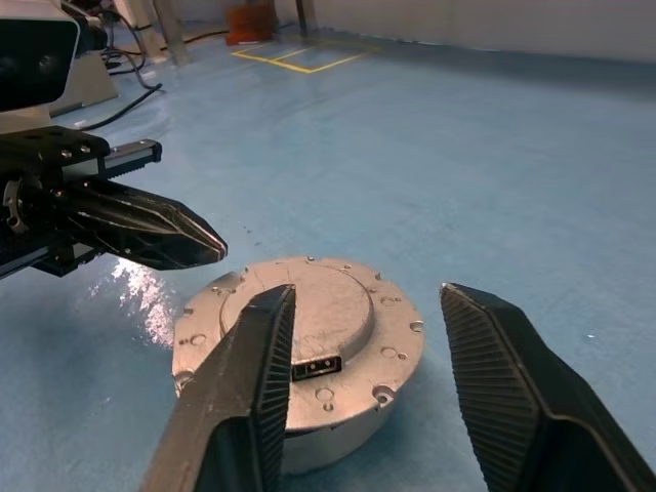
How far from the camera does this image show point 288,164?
386mm

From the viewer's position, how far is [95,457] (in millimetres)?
176

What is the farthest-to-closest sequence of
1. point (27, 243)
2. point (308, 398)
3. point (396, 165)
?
point (396, 165), point (27, 243), point (308, 398)

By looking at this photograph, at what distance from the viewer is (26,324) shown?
0.251 metres

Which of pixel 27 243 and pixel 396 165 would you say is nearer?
pixel 27 243

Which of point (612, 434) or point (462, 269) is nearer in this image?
point (612, 434)

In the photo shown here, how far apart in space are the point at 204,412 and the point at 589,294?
0.226 m

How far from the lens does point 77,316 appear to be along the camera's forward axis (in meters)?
0.252

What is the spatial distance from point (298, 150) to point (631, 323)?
1.008 feet

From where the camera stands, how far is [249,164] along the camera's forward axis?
0.400 metres

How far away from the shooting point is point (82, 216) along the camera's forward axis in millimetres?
165

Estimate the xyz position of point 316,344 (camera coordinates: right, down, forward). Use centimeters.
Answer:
(-0.2, 3.4, 14.0)

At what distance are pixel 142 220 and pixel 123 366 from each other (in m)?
0.096

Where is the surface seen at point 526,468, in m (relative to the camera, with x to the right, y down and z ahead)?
(0.032, 0.036, 0.064)

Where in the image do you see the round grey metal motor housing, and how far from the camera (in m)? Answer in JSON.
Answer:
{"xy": [327, 415], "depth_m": 0.126}

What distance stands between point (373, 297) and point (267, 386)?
105 millimetres

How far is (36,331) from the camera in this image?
24.5cm

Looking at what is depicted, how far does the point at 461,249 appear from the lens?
0.846 ft
